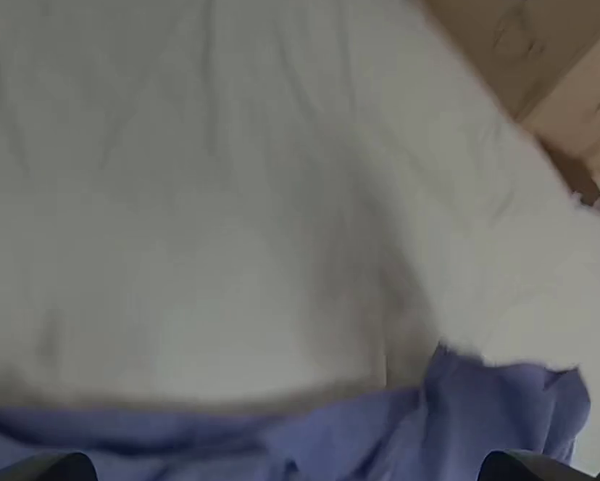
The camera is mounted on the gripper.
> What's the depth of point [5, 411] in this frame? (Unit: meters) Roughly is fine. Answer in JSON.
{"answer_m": 0.16}
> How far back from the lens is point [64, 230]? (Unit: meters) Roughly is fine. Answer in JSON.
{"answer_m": 0.23}
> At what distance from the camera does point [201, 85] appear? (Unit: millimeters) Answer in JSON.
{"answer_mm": 356}
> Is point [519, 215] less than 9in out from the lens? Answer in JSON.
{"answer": false}
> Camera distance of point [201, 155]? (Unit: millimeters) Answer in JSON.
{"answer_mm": 311}
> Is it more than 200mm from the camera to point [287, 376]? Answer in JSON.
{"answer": true}
